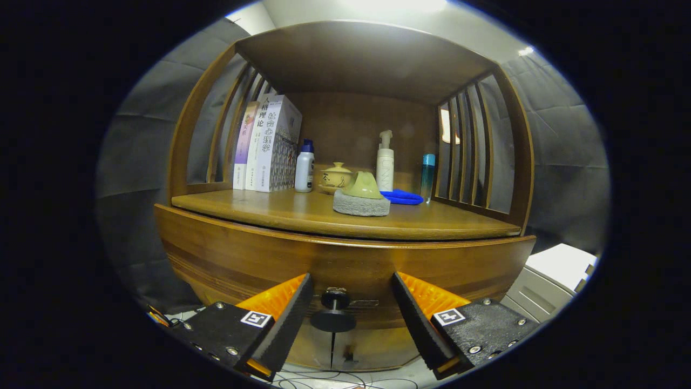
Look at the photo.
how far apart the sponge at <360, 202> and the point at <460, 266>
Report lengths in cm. approx. 14.0 cm
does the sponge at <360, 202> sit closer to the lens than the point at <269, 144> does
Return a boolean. true
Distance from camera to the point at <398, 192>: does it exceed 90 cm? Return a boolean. false
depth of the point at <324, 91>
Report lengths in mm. approx. 462 mm
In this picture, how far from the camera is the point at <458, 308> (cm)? approx. 6.3 cm
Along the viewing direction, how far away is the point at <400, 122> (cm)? approx. 48.6 cm
